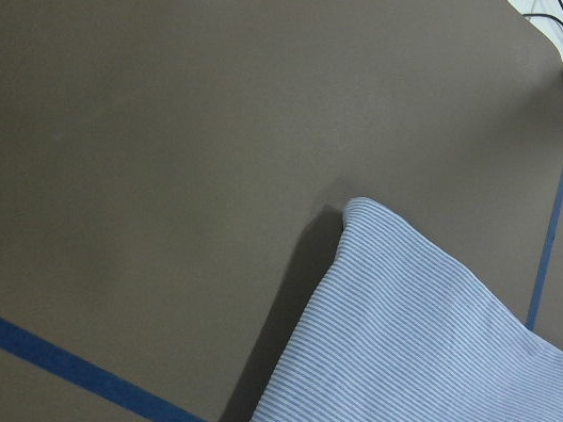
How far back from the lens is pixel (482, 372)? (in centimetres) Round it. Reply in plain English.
Relative to the camera, pixel (482, 372) sits at a depth of 33 cm.
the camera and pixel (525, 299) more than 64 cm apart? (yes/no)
No
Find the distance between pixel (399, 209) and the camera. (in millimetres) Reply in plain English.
The camera sees pixel (399, 209) at a depth of 319 mm.
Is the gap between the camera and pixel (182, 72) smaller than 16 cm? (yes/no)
No
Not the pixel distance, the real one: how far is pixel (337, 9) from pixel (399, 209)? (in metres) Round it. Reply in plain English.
Pixel (399, 209) lies at a distance from pixel (337, 9) of about 0.14 m.
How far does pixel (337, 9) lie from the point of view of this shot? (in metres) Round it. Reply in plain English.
Pixel (337, 9) lies at roughly 0.32 m from the camera.
